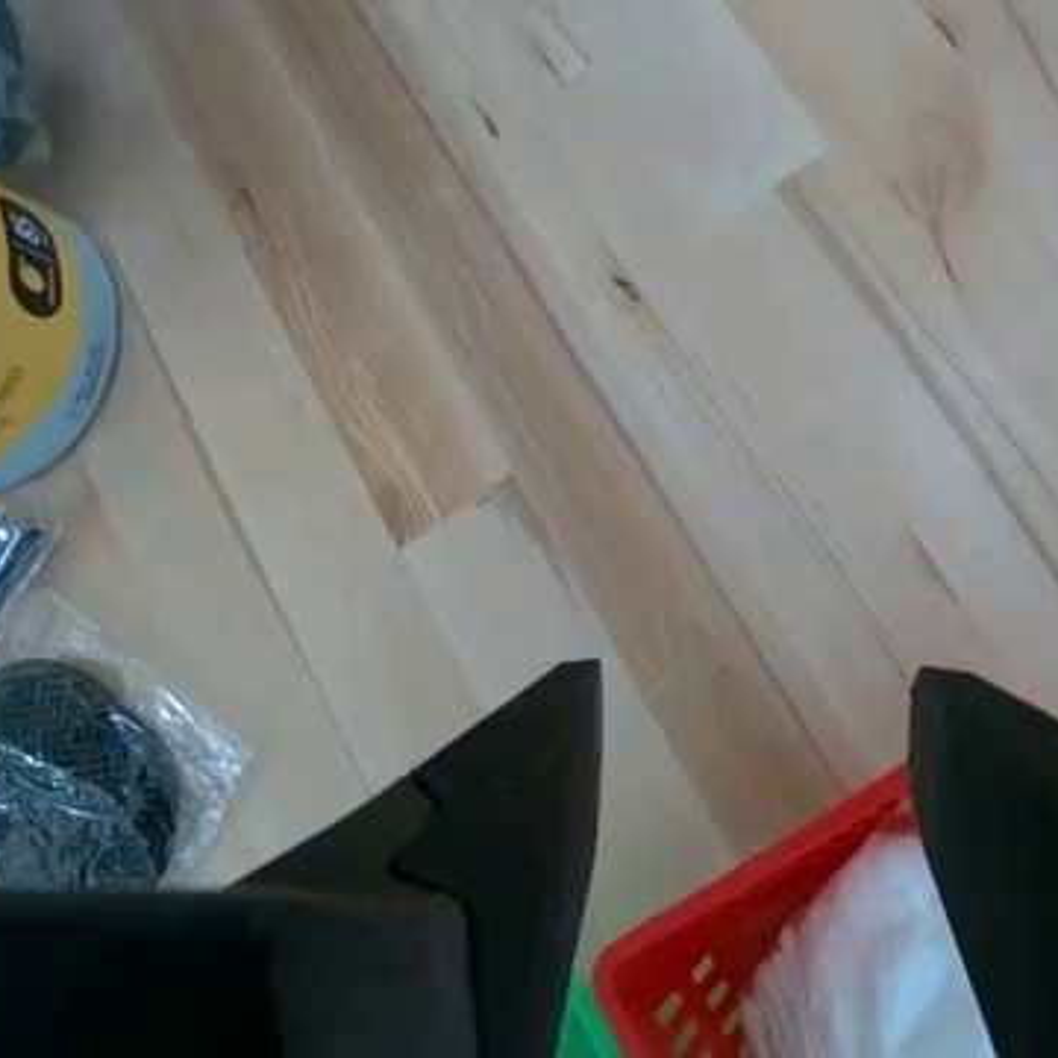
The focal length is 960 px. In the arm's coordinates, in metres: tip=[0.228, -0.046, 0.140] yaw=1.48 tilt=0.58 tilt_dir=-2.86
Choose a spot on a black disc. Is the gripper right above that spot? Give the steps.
Black disc: at (54, 768)
Spot straight below the gripper: (838, 698)
Gap right in the image ≈ -0.243 m
Gap up in the image ≈ -0.022 m
Image right, in the arm's axes = (cos(yaw), sin(yaw)) = (cos(1.48), sin(1.48)) = (0.091, 0.996)
Image up, in the arm's axes = (-sin(yaw), cos(yaw)) = (-0.996, 0.091)
Move = gap right × image right + gap up × image up = -0.243 × (0.091, 0.996) + (-0.022) × (-0.996, 0.091) = (0.000, -0.244) m
Goal = tip + move = (0.228, -0.046) + (0.000, -0.244) = (0.228, -0.290) m
Distance to move = √(0.000² + (-0.244)²) = 0.244 m
Lined up (within 0.02 m)? 0.244 ≥ 0.02, so no
